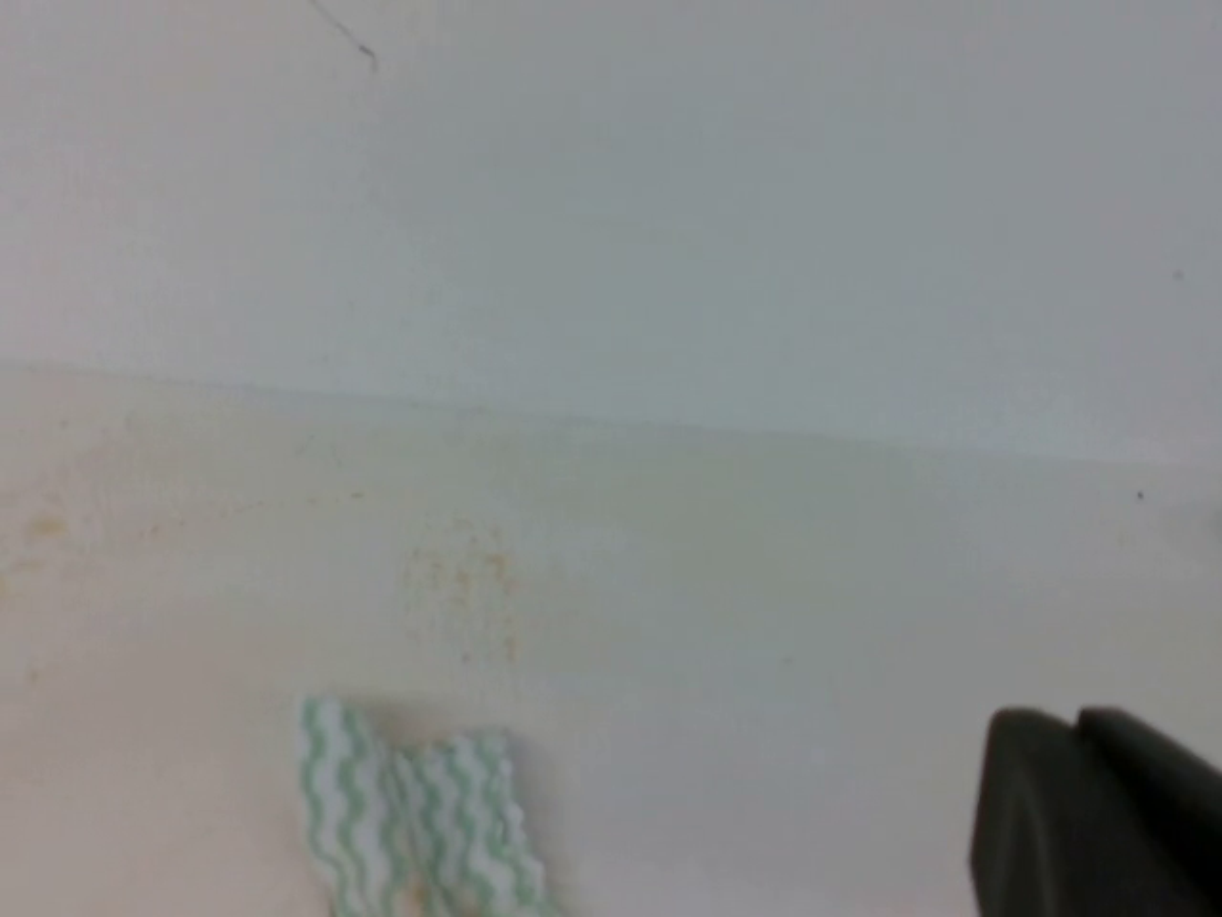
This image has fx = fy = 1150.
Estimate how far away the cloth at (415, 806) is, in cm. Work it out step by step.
Real size: about 8.0 cm
Edges: (306, 806), (524, 806)
Size in pixels = 524 - 306 = 218 px
Depth = focal length * real size / size in pixels = 1150 * 8.0 / 218 = 42.2 cm
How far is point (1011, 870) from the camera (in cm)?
10.2
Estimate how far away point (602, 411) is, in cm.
65.6
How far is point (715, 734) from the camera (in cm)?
48.9
